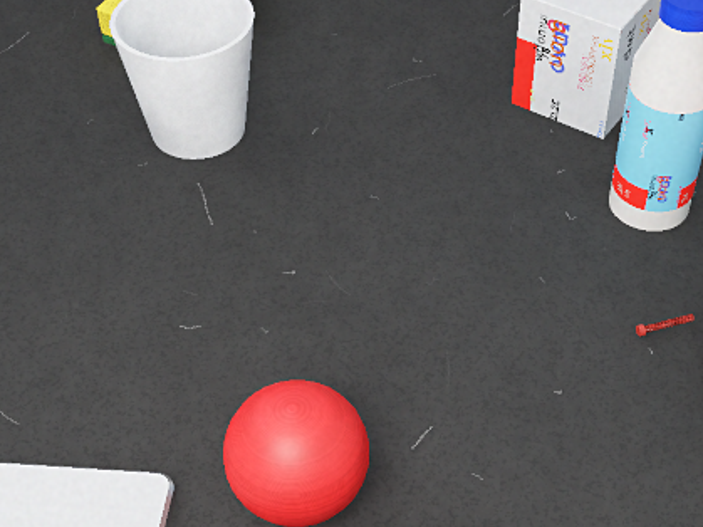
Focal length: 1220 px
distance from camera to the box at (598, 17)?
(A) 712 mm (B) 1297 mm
A
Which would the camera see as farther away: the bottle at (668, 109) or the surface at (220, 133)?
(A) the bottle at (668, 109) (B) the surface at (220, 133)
B
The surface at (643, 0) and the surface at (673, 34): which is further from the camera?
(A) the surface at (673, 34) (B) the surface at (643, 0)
B
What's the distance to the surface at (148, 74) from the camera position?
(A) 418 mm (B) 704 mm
B
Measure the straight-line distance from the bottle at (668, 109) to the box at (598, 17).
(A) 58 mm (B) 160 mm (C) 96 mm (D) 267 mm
C
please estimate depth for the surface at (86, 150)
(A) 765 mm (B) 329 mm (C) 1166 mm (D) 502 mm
A
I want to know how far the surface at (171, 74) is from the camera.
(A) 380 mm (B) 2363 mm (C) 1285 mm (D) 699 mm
D
